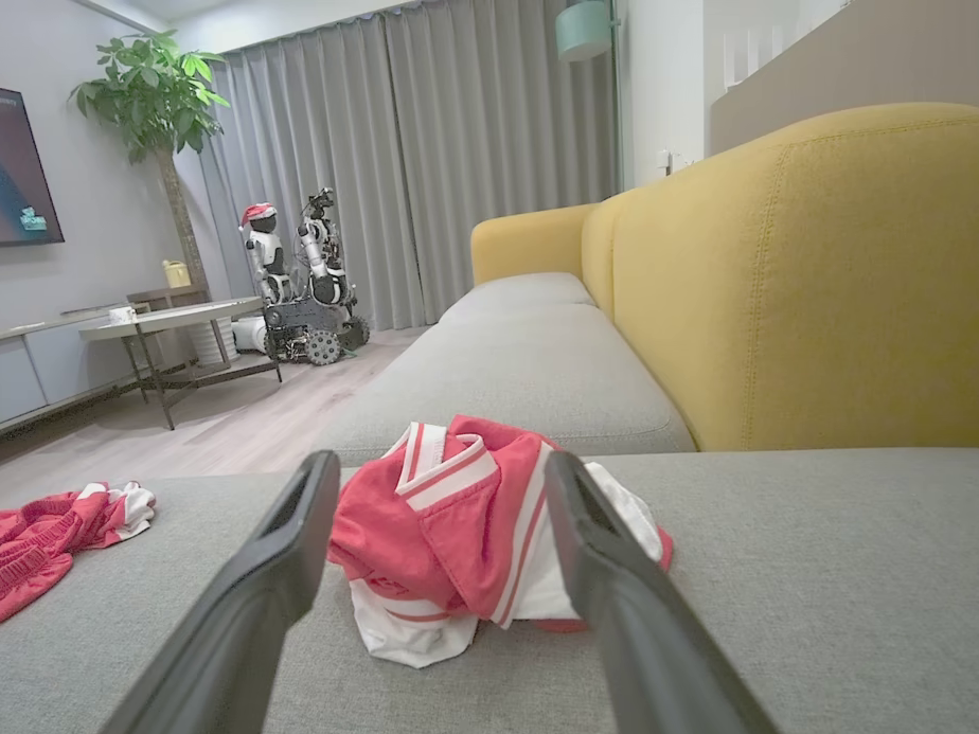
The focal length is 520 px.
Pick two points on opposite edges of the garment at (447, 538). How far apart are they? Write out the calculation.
True span ≈ 12.7 cm
Endpoints: (432, 425), (462, 650)
Span in pixels = √((462 − 432)² + (650 − 425)²) = 227 px
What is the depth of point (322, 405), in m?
2.238
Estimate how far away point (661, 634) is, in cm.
6.7
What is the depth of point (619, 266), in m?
1.423
